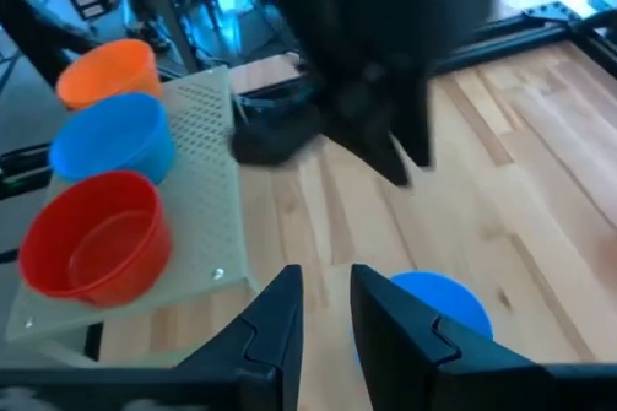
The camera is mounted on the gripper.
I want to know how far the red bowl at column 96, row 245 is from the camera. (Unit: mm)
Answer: 361 mm.
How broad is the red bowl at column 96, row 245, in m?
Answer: Approximately 0.114 m.
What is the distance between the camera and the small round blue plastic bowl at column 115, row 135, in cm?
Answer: 41.4 cm or so.
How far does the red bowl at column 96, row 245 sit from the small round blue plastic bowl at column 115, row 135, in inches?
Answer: Around 4.9 in.
